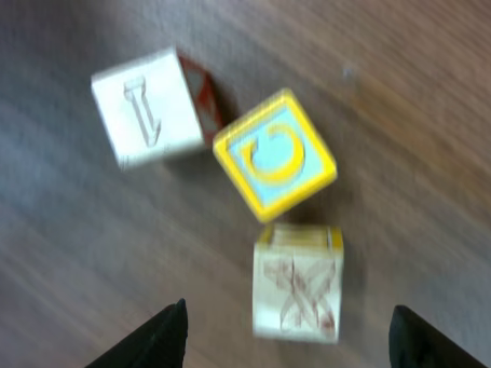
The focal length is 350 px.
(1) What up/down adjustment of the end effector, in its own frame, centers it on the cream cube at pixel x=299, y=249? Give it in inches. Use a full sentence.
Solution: Seen from the wrist camera, the cream cube at pixel x=299, y=249 sits off the gripper axis vertically, at 0.4 inches up.
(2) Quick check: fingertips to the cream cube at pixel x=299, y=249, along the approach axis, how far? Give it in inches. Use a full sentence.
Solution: The forward distance from the fingertips along the gripper's axis to the cream cube at pixel x=299, y=249 is 0.8 inches.
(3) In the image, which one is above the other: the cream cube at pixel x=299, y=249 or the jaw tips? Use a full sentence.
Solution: In the image, the cream cube at pixel x=299, y=249 is above the jaw tips.
